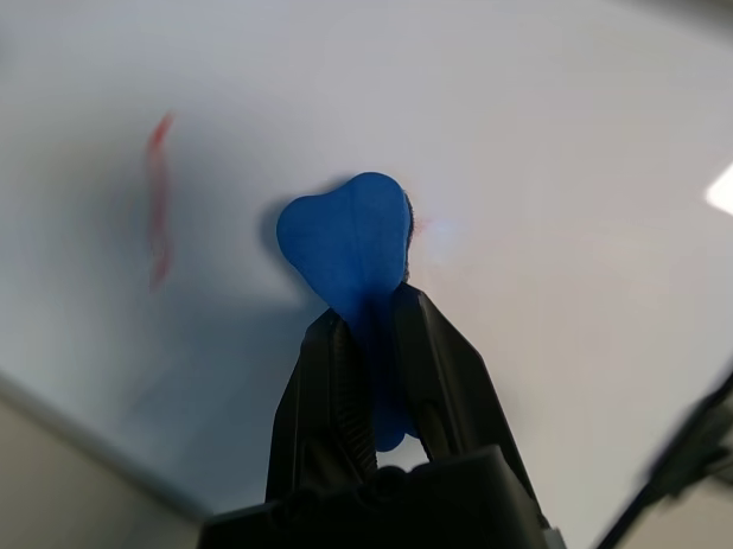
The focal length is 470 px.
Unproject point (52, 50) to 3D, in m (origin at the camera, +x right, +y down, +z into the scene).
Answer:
(-0.101, -0.072, 0.147)

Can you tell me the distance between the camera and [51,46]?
5.79 inches

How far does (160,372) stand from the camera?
0.169 m

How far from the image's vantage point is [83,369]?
172 millimetres

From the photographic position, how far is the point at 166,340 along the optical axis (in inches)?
6.53

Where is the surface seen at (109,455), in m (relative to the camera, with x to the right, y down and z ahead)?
(-0.101, 0.071, 0.180)

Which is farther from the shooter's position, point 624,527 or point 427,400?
point 624,527

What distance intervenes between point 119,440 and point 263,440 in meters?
0.059

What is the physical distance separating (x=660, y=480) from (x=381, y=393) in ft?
0.375

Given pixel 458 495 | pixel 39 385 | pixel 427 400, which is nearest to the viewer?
pixel 458 495

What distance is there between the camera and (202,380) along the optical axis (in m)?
0.168

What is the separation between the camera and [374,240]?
0.125 m

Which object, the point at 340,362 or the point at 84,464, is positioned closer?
the point at 340,362

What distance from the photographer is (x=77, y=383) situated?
0.571 ft

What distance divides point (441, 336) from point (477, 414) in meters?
0.021

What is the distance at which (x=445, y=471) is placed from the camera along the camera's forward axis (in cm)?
6.4

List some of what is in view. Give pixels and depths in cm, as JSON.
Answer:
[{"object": "blue eraser", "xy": [348, 240], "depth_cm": 12.5}]

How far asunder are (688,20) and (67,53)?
189 millimetres
